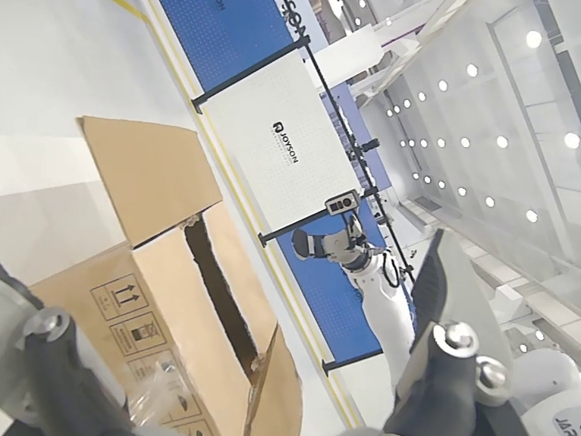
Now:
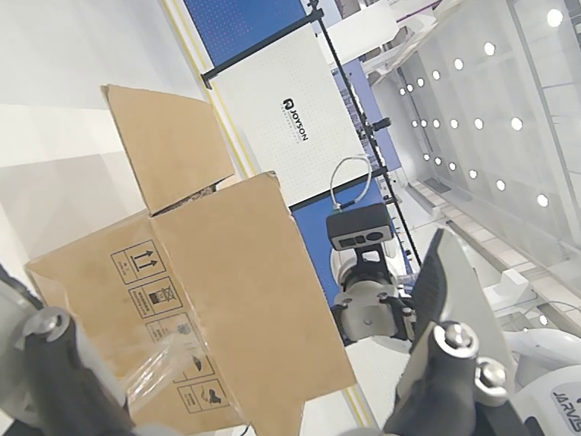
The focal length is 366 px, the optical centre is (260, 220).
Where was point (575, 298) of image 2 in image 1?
[569, 312]
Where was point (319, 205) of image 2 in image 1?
[312, 226]
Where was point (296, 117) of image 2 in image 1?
[286, 140]
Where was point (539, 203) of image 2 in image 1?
[529, 219]
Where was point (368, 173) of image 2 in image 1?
[359, 192]
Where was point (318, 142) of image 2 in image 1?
[308, 164]
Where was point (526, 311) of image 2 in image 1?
[522, 326]
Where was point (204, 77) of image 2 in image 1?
[194, 102]
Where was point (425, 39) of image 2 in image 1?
[410, 63]
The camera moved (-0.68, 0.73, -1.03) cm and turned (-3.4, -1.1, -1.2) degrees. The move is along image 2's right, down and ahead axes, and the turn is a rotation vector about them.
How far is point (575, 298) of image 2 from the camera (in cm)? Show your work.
Same point in image 1: (569, 312)
Lens distortion: too large to triangulate
Depth by eye ≈ 557.7 cm
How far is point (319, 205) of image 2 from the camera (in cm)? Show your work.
Same point in image 1: (312, 226)
Lens distortion: small
Corrected for the turn = (312, 226) rotated by (3.4, 1.1, 1.2) degrees = (319, 205)
Disparity in x = 319 - 319 = 0 px, too small to triangulate
Depth by eye ≈ 335.1 cm
